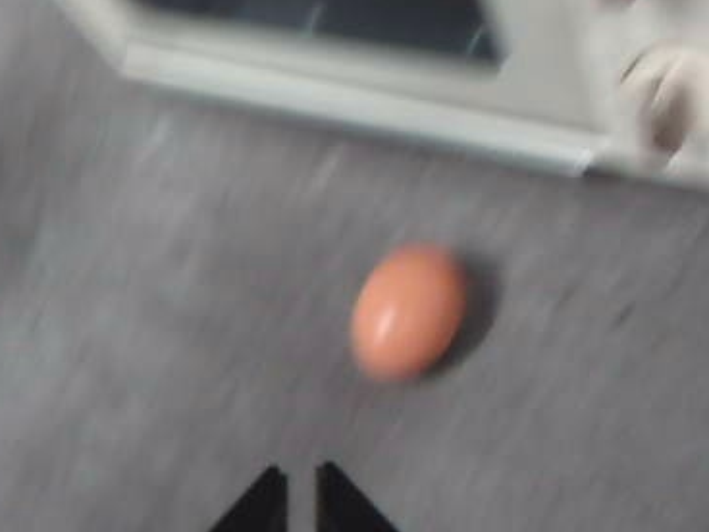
Query: Estimate the camera's range to the egg at pixel (409, 313). Roughly is fine.
Result: 0.35 metres
Query: Tell me the distance between the point at (124, 112) and the egg at pixel (409, 313). Roughly is fine.
Result: 0.27 metres
Query: How far off is the point at (261, 232) from whoever took this picture? Roughly is fine.
Result: 0.44 metres
Query: Tell me the distance between the point at (6, 234) and the point at (259, 105). Roughly is fine.
Result: 0.17 metres
Query: Can you tell me which is farther away, the point at (6, 234) or the point at (661, 280)?
Result: the point at (6, 234)
Query: Answer this for the image: the point at (259, 105) closer to the camera than the point at (704, 425)? True or false?
Result: false
Query: Roughly how far is the point at (661, 280) from the point at (261, 232) in the actual scene? Roughly is fine.
Result: 0.19 metres
Query: How far back from the lens is the point at (174, 135)? Roughly is fine.
Result: 0.51 metres
